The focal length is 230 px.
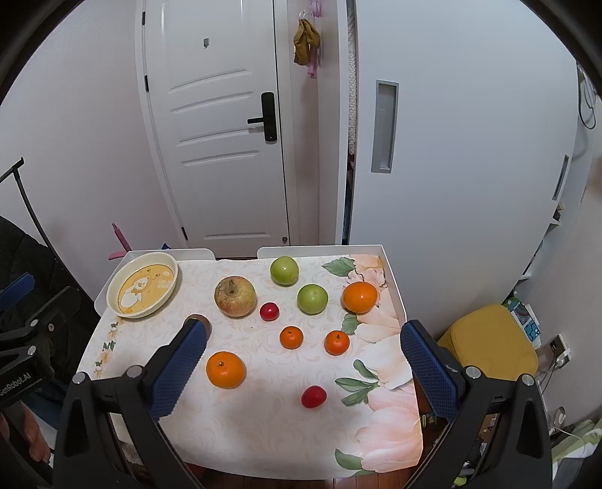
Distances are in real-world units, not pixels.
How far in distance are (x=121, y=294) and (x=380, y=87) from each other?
2.320 feet

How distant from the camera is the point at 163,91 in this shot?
0.86 m

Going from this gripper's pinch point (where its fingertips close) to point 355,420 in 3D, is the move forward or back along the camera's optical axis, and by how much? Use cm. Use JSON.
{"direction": "forward", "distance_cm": 11.8}

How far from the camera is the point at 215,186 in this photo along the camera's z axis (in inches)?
50.23

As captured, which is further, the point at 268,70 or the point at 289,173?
the point at 289,173

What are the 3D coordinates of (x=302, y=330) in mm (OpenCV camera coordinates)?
(1, 123, 370)

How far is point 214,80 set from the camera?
2.835 feet

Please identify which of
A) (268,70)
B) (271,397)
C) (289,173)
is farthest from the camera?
(289,173)

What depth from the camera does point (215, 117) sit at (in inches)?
39.57

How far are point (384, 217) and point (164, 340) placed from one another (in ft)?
1.76

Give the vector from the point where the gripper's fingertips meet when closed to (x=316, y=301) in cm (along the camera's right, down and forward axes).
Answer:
(2.4, 3.8, 24.3)

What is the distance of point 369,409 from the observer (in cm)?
25.8

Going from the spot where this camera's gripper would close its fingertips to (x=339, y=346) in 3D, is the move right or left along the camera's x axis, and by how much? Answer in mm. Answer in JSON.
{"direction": "right", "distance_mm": 55}

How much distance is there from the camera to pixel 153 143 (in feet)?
3.41

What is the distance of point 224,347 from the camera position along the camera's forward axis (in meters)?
0.34

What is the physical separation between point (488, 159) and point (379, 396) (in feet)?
1.88

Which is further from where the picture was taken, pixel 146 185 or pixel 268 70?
pixel 146 185

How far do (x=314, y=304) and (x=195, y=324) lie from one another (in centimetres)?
28.8

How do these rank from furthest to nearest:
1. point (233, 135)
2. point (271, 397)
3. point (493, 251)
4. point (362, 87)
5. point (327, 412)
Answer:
1. point (233, 135)
2. point (493, 251)
3. point (362, 87)
4. point (271, 397)
5. point (327, 412)

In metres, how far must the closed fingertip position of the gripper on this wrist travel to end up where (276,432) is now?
0.23

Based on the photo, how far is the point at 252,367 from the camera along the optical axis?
1.045 ft

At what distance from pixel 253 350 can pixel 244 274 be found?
179 mm

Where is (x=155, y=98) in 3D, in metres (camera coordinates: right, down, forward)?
(-0.825, -0.888, 0.872)

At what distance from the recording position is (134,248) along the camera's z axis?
3.340 feet

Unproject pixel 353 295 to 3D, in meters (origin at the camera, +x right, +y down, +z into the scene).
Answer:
(0.086, 0.065, 0.370)

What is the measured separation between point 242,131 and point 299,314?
3.497 ft

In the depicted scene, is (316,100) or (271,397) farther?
(316,100)
